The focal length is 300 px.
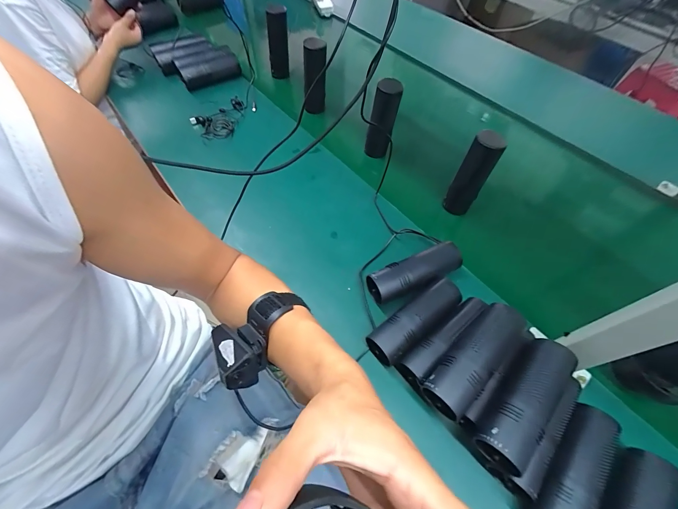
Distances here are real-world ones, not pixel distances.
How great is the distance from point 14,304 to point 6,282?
0.017m

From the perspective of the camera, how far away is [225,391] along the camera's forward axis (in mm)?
353

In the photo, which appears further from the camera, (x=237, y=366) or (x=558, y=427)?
(x=558, y=427)

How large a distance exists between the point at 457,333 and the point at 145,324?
1.318 ft

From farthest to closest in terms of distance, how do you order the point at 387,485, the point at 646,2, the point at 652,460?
the point at 646,2
the point at 652,460
the point at 387,485

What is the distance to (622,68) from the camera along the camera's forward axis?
69.23 inches

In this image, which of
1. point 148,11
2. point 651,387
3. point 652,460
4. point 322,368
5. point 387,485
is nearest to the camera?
point 387,485

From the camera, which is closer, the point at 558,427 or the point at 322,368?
the point at 322,368

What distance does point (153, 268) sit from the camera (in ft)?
0.818

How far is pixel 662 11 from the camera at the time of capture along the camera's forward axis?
1.222 m

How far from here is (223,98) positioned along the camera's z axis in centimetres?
80.7

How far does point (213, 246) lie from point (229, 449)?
0.712ft

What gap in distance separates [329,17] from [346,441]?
1.479m

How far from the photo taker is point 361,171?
74.2 centimetres

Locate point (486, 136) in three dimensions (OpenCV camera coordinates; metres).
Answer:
(0.256, -0.205, 0.514)

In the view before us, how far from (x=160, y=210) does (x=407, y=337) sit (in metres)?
0.346

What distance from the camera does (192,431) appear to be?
0.329 m

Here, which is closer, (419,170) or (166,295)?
(166,295)

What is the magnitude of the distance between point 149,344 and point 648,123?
1699 millimetres

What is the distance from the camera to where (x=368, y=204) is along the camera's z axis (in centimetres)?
62.9

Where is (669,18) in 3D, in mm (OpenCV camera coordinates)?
(1394, -994, 1250)

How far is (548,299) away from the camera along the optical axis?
33.82 inches

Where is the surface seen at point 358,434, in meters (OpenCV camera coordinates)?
(0.010, 0.097, 0.160)
